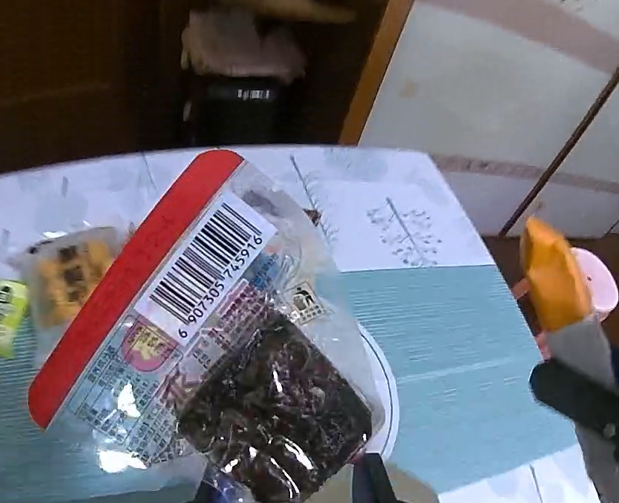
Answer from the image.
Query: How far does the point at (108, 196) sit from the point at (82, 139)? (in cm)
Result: It's about 126.3 centimeters.
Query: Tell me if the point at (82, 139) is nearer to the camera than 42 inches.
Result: No.
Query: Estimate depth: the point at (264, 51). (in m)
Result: Close to 1.102 meters.
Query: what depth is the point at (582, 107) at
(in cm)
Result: I'd estimate 113.9 centimeters.
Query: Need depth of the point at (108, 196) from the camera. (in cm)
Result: That's 44.6 centimeters.
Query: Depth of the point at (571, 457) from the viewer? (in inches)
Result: The point at (571, 457) sits about 14.8 inches away.
